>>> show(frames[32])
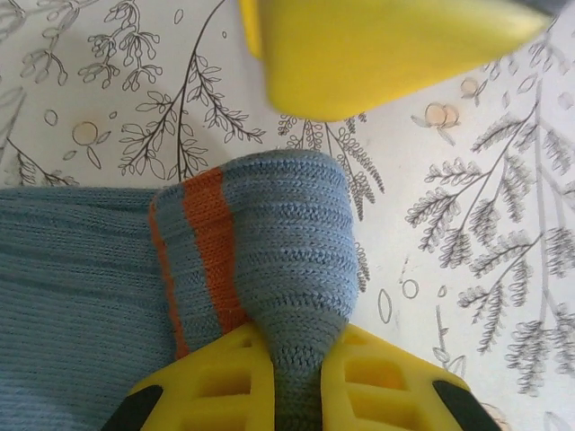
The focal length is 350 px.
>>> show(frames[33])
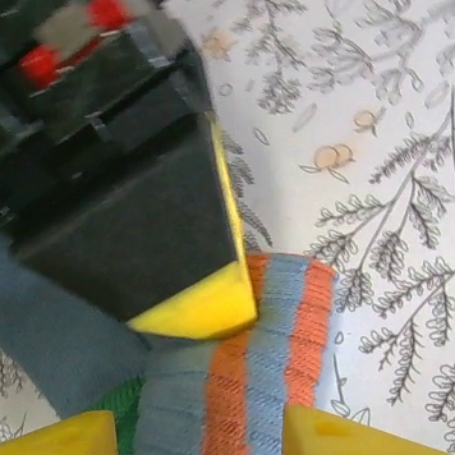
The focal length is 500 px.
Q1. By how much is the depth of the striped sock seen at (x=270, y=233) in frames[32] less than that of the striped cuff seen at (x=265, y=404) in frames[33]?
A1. 47 mm

